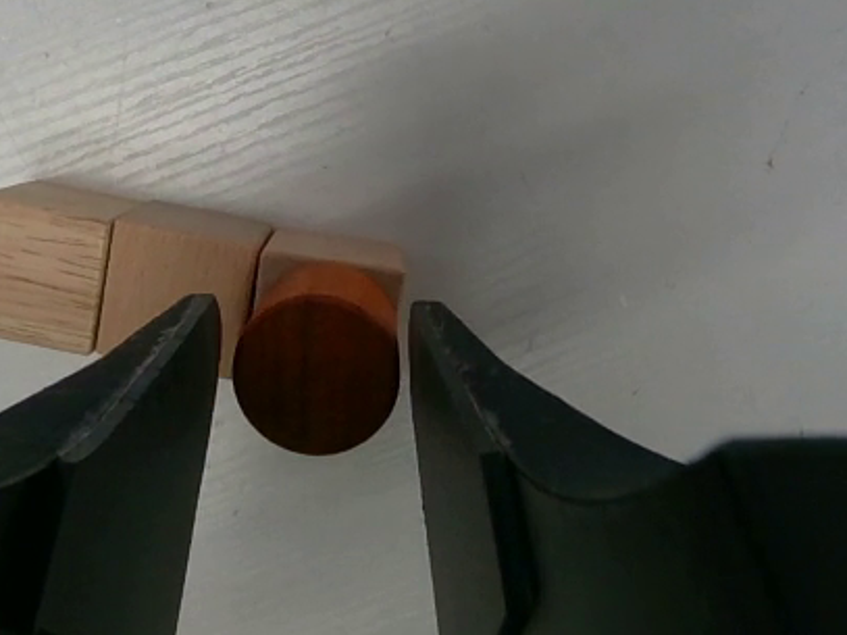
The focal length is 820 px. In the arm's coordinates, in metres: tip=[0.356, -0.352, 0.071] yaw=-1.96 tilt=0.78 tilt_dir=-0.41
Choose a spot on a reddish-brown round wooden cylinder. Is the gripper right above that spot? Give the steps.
Reddish-brown round wooden cylinder: at (317, 373)
Going straight down, the gripper lands at: (313, 315)
Error right in the image ≈ 0.001 m
Error up in the image ≈ -0.008 m
Image right, in the arm's axes = (cos(yaw), sin(yaw)) = (cos(-1.96), sin(-1.96)) = (-0.379, -0.925)
Image up, in the arm's axes = (-sin(yaw), cos(yaw)) = (0.925, -0.379)
Move = error right · image right + error up · image up = 0.001 · (-0.379, -0.925) + (-0.008) · (0.925, -0.379) = (-0.008, 0.002) m
Target = tip + move = (0.356, -0.352) + (-0.008, 0.002) = (0.348, -0.350) m
Distance to move = √((-0.008)² + 0.002²) = 0.008 m
Lined up (within 0.02 m)? 0.008 < 0.02, so yes
